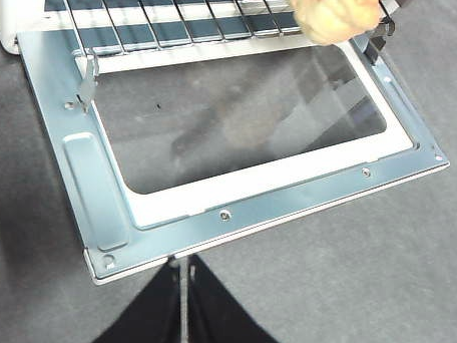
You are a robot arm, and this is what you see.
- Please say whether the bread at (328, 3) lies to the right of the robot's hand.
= Yes.
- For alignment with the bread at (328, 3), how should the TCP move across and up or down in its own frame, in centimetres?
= right: 9.1 / up: 6.3
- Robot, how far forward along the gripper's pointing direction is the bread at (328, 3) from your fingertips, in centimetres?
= 19.2
